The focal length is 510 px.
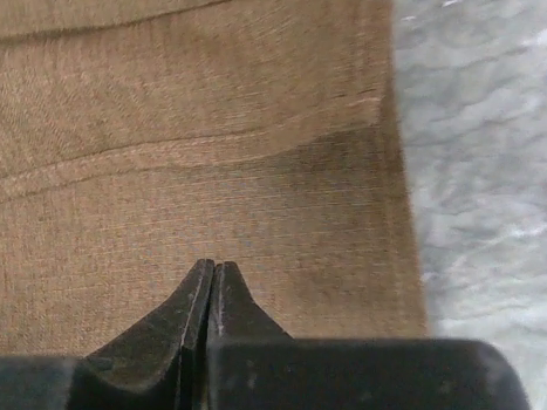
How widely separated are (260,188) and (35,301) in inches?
4.22

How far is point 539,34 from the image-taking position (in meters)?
0.196

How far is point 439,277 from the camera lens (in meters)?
0.206

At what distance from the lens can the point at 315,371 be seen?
0.033 meters

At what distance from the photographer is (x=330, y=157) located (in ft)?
0.659

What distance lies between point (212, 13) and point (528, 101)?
0.125 meters

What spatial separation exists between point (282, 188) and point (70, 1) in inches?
4.42

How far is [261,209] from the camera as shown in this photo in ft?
0.670

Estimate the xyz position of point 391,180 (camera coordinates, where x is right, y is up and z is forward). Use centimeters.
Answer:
(4.6, 0.9, 20.2)

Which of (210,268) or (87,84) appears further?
(87,84)

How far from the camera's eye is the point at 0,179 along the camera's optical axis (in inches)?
7.92

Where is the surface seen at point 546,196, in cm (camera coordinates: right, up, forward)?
(10.5, 0.3, 20.3)

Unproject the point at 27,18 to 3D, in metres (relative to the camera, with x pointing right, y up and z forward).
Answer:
(-0.099, 0.075, 0.198)

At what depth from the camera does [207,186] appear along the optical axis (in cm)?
20.3

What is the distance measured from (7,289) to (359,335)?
0.486ft

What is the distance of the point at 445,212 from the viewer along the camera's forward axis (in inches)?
8.02

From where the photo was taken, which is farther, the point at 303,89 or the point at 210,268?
the point at 303,89

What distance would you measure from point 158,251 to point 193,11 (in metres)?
0.096

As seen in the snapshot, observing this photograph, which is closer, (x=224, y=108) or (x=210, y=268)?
(x=210, y=268)

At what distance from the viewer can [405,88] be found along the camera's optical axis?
19.9cm

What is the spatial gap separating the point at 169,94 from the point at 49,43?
50 mm
